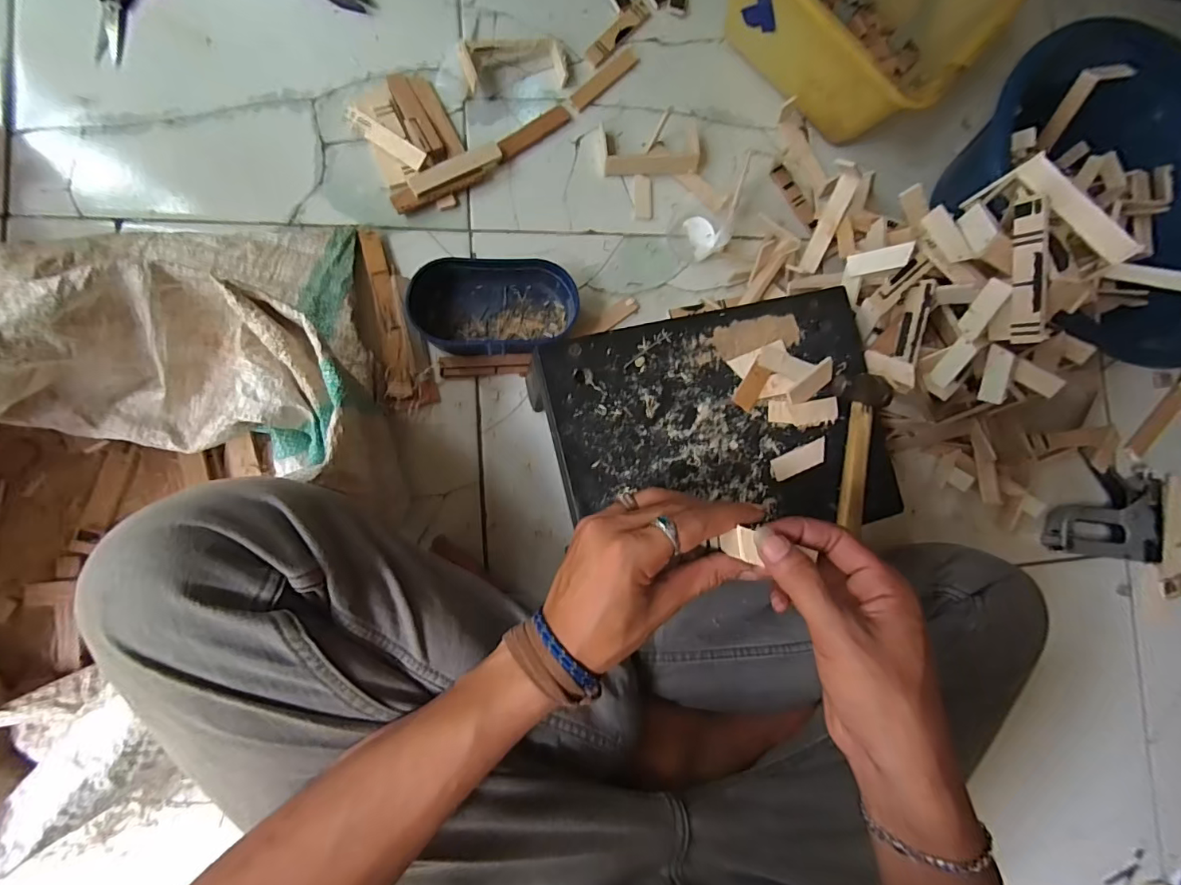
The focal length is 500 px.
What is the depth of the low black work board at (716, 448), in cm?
41.0
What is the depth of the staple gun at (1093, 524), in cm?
61.6
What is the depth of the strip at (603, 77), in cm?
56.2
